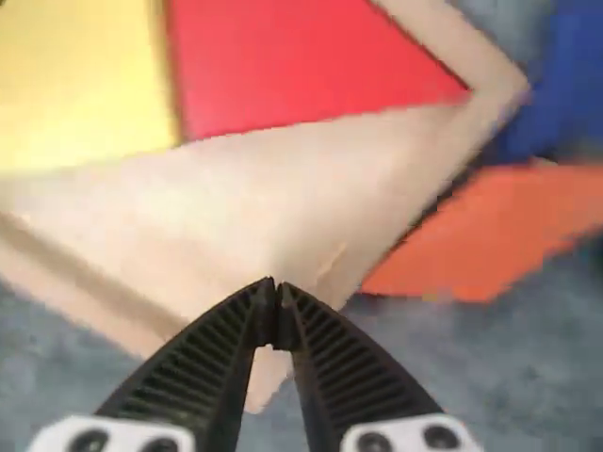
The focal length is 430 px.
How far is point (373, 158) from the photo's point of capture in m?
0.108

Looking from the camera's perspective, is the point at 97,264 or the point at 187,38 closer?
the point at 187,38

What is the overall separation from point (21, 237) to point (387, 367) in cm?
10.1

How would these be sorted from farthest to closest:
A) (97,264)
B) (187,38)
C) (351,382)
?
(97,264), (187,38), (351,382)

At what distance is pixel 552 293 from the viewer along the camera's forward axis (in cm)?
12.3

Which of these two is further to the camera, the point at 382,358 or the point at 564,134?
the point at 564,134

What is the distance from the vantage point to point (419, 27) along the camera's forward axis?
96 millimetres

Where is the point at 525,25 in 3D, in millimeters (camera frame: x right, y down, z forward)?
(52, -44, 98)

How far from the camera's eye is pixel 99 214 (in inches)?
4.55

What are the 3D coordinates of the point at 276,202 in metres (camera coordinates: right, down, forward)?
(-0.005, -0.005, 0.112)

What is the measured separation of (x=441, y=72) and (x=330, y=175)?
3.5 cm

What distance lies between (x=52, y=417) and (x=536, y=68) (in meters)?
0.170

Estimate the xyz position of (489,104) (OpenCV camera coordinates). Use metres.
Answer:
(0.045, -0.027, 0.100)

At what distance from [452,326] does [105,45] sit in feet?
0.389

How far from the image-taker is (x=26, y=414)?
13.7 cm

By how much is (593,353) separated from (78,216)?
0.155 meters

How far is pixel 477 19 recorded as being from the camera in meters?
0.100

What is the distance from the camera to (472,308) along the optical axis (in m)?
0.124

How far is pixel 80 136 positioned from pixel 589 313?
0.149 metres

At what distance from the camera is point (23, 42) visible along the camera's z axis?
0.337 ft

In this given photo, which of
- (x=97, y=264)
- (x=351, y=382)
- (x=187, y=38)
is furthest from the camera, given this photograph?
(x=97, y=264)

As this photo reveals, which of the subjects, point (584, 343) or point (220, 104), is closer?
point (220, 104)

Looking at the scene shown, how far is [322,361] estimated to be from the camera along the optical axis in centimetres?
8.3
